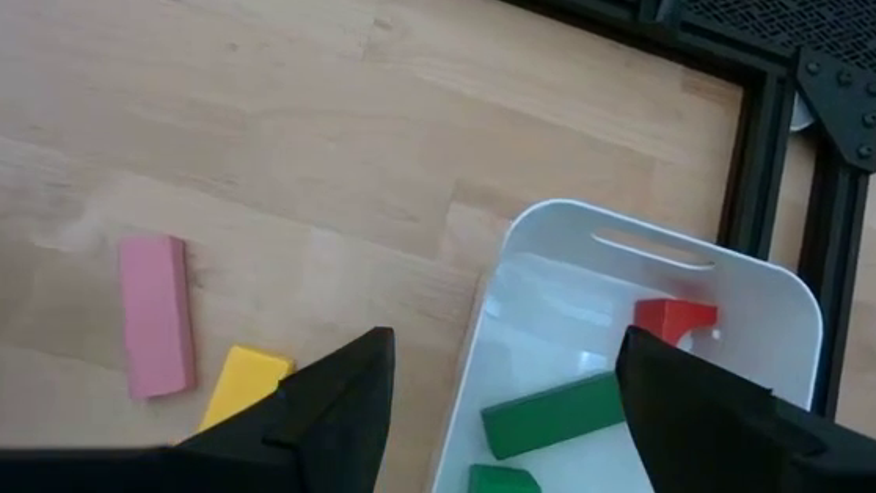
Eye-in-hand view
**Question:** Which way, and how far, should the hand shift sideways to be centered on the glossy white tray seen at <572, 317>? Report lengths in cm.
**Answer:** right by 4.8

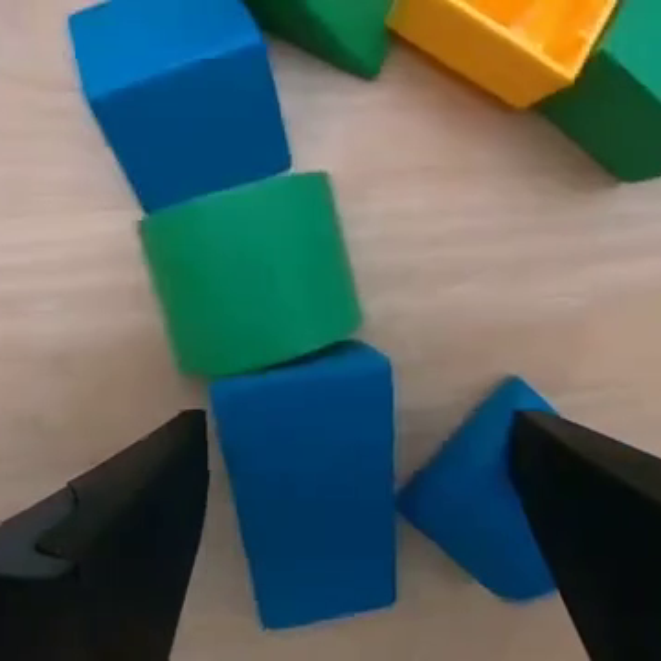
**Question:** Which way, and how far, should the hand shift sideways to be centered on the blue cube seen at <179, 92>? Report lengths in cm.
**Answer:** left by 3.0

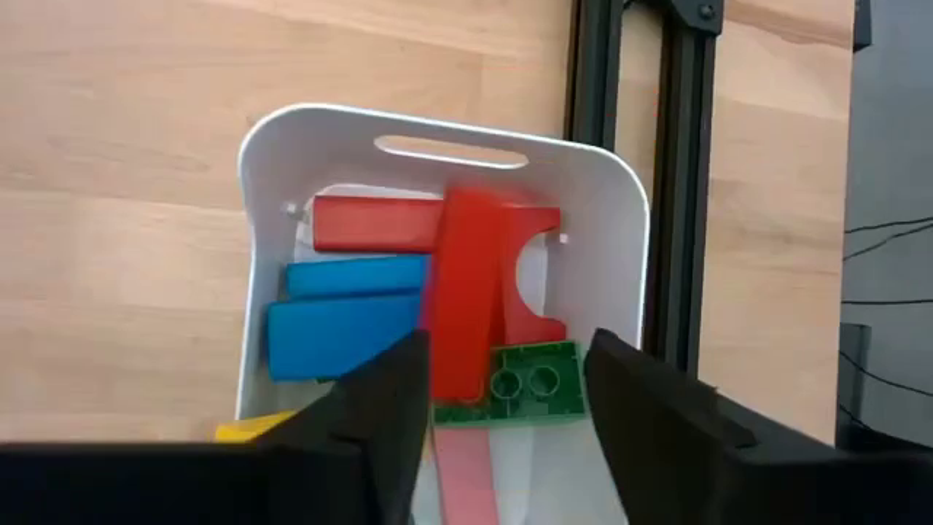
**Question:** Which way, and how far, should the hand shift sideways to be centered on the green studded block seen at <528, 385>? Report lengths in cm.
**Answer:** right by 1.4

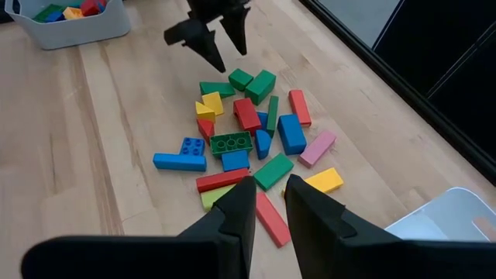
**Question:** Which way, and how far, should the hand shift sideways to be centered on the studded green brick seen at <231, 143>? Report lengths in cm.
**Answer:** left by 4.0

